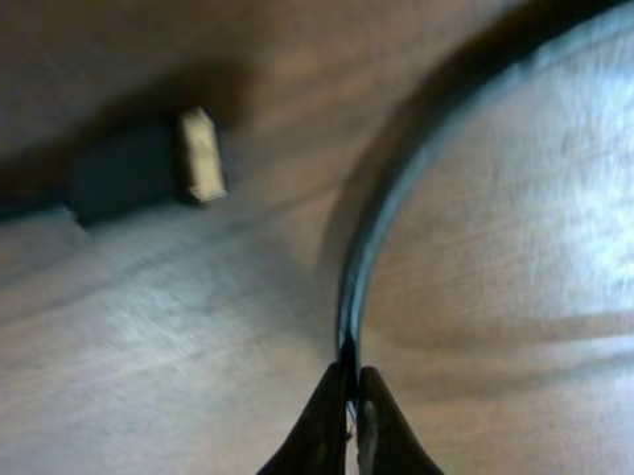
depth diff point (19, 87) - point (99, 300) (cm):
-3.1
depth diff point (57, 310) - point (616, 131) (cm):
4.0
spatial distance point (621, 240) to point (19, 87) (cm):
11.5
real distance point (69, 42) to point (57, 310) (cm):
6.7
